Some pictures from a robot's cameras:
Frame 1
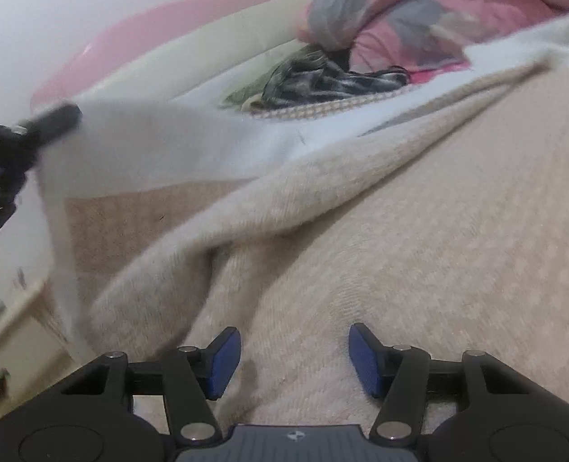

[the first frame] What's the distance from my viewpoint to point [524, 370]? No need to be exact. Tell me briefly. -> Roughly 8 centimeters.
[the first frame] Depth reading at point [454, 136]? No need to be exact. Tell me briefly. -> 25 centimeters from the camera.
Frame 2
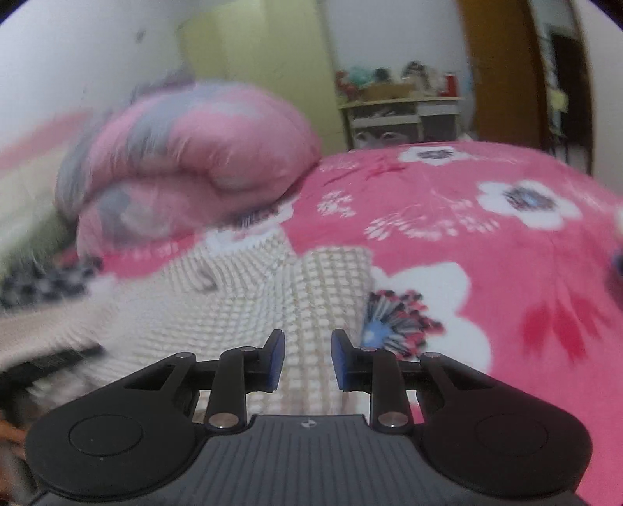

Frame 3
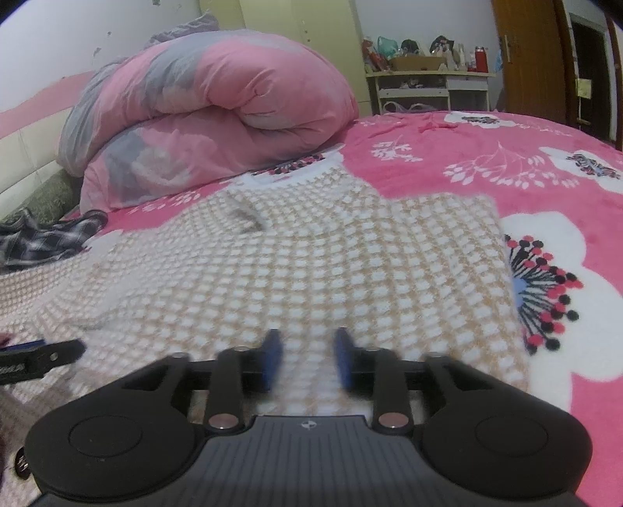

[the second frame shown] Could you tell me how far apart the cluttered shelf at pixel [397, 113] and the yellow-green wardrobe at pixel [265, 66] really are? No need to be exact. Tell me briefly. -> Around 94 centimeters.
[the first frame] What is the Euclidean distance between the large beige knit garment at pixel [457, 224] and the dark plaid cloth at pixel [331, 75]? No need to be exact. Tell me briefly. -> Somewhere around 45 centimeters.
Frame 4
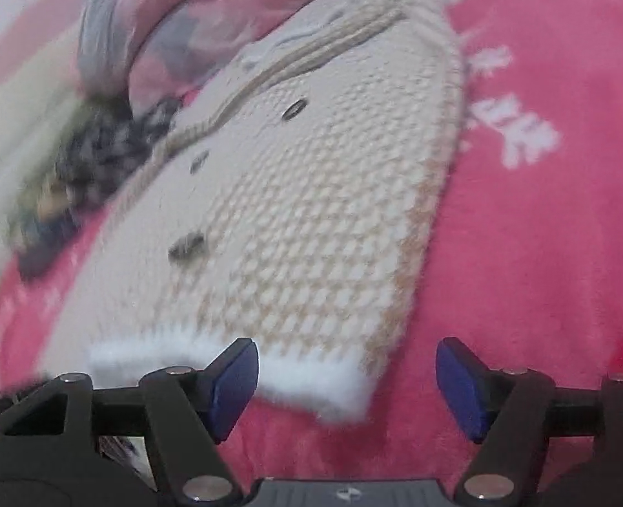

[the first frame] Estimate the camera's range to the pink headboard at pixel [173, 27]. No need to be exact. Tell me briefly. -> About 94 centimeters.
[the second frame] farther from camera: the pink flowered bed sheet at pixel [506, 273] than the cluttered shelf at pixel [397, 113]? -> No.
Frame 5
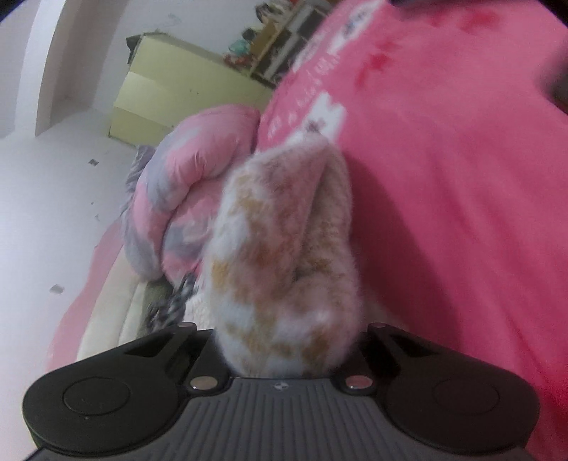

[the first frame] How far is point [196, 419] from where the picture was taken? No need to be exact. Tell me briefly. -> It's roughly 6 centimeters from the lens.
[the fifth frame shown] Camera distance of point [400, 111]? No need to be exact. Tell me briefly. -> Close to 22 centimeters.
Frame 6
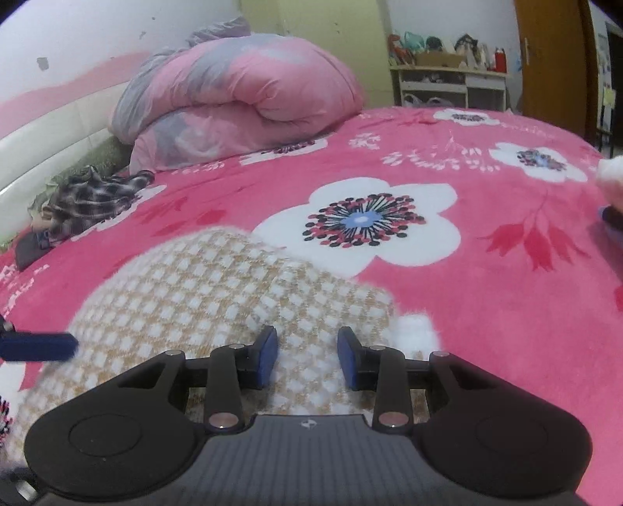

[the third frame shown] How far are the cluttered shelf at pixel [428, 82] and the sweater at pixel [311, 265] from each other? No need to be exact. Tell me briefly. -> Around 186 centimeters, point to point.
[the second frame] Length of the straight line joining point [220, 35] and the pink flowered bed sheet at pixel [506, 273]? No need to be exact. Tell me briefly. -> My estimate is 218 centimeters.
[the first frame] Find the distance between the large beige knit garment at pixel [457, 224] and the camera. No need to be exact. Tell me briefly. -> Somewhere near 16 centimeters.
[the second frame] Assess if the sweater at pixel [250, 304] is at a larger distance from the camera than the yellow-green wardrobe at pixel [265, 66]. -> No.
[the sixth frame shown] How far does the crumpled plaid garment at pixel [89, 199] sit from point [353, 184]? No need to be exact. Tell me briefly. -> I get 60 centimeters.
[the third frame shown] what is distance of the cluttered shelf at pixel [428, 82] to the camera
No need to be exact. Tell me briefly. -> 145 centimeters, roughly.
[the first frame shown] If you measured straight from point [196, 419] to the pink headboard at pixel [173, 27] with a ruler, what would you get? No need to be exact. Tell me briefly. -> That's roughly 119 centimeters.
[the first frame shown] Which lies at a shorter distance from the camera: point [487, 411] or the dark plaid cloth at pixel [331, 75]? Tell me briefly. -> That would be point [487, 411].
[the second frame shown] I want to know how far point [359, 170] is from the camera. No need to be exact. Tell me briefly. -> Around 74 centimeters.
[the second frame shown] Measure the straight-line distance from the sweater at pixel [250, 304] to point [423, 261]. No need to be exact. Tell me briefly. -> My estimate is 21 centimeters.
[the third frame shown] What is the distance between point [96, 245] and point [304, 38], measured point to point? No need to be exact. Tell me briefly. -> About 178 centimeters, straight-line.
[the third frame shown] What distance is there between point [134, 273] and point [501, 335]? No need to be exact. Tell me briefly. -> About 29 centimeters.
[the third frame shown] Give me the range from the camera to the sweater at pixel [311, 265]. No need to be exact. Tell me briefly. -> It's about 20 centimeters away.
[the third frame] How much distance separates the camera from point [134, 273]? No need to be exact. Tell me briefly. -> 24 centimeters or so.
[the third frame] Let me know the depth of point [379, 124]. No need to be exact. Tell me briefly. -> Approximately 69 centimeters.
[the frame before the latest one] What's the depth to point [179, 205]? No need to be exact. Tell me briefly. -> I'd say 88 centimeters.
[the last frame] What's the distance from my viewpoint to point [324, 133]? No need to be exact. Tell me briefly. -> Its depth is about 70 centimeters.
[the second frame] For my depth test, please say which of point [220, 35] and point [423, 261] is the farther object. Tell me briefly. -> Farther: point [220, 35]
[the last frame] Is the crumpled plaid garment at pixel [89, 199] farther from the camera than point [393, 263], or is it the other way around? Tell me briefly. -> The crumpled plaid garment at pixel [89, 199], by depth.
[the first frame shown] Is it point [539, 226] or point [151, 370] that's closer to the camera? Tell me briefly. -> Looks like point [151, 370].
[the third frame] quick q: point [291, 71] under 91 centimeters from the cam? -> Yes.
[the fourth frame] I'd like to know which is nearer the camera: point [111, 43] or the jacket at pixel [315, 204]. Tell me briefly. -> That's the jacket at pixel [315, 204].
